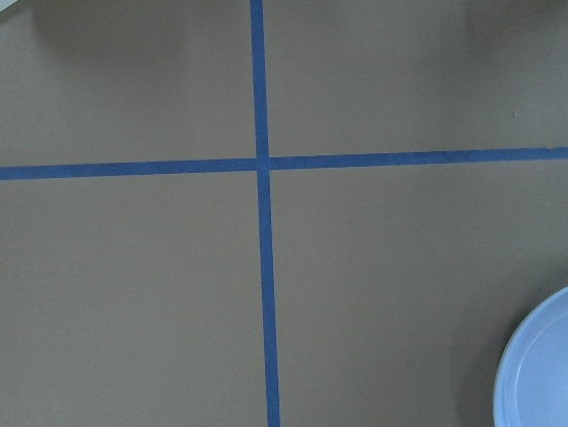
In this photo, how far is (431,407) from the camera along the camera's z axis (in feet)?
1.245

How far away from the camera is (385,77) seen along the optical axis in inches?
15.23

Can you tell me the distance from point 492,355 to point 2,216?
401 millimetres

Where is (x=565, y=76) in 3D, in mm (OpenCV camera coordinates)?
(231, -112, 396)

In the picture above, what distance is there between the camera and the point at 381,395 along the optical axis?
0.377m

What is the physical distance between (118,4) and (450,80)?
270 mm

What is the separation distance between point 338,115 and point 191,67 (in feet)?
0.400

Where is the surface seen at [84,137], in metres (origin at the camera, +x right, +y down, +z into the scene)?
(-0.154, -0.059, 0.371)

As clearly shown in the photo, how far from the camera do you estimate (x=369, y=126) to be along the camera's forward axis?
385 millimetres

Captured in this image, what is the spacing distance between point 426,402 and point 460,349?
51 mm

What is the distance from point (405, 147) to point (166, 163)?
0.190 m

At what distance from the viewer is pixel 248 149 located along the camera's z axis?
37.8 cm

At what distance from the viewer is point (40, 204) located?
1.204ft

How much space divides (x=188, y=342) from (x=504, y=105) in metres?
0.317

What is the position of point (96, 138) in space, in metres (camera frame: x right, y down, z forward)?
(-0.146, -0.058, 0.372)

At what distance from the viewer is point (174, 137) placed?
1.231ft

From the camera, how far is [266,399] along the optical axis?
1.217 ft

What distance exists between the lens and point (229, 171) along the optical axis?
14.83 inches
